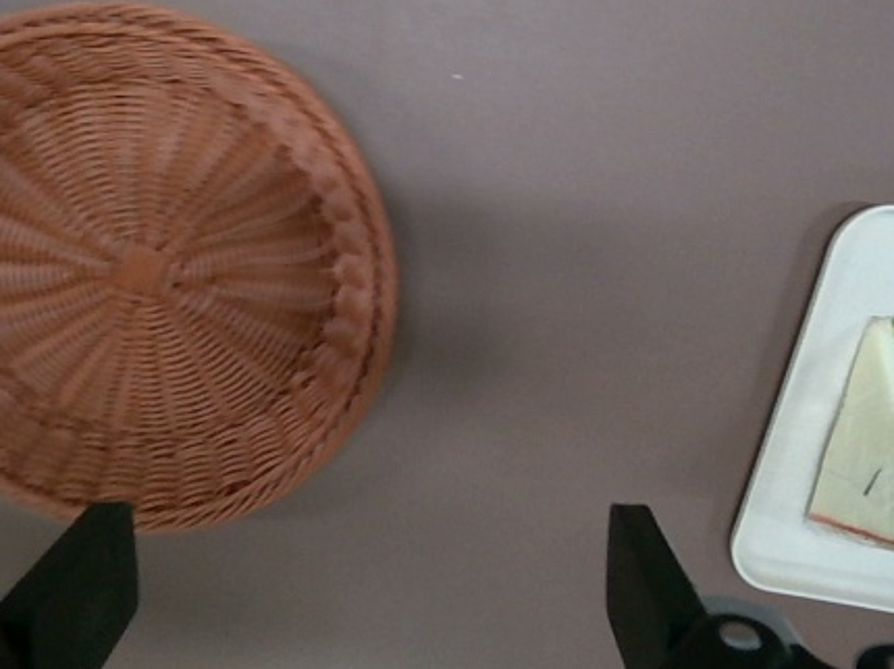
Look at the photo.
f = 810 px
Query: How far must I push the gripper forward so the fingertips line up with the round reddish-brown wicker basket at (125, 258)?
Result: approximately 31.3 centimetres
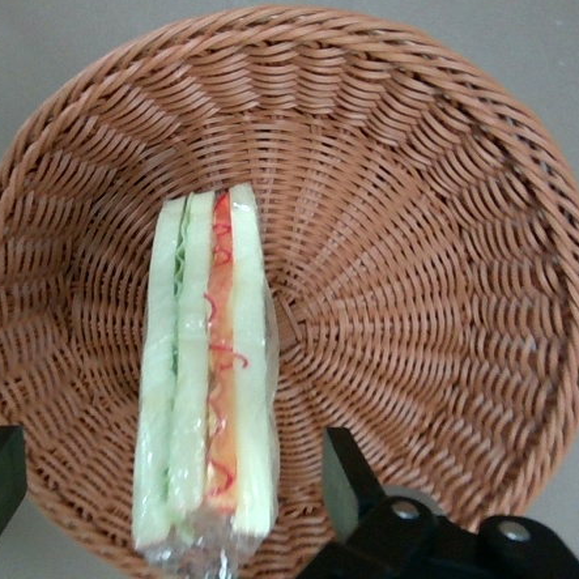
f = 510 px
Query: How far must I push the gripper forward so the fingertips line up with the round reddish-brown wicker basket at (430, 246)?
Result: approximately 10.6 centimetres
